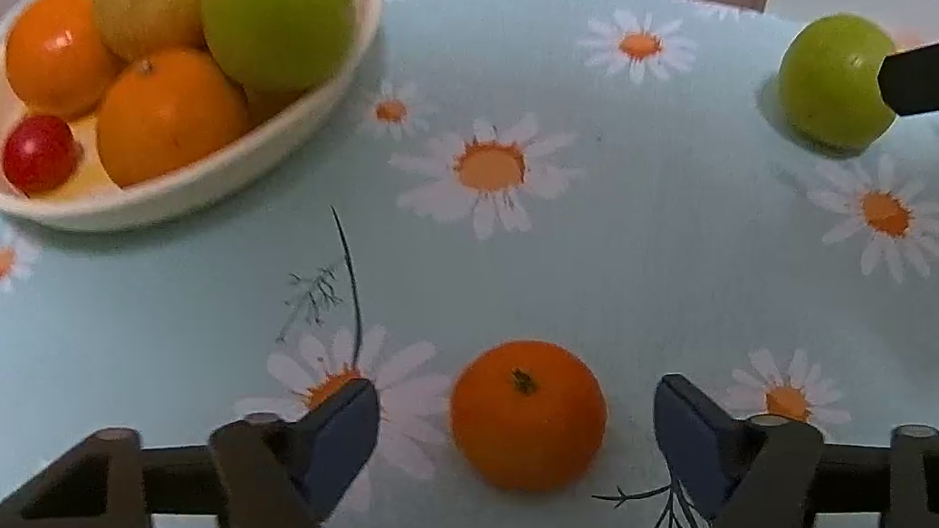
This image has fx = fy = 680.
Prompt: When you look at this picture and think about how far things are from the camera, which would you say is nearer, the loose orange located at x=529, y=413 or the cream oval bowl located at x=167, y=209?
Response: The loose orange.

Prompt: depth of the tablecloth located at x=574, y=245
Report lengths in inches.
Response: Roughly 9 in.

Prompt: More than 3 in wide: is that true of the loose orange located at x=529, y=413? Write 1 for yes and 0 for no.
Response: 0

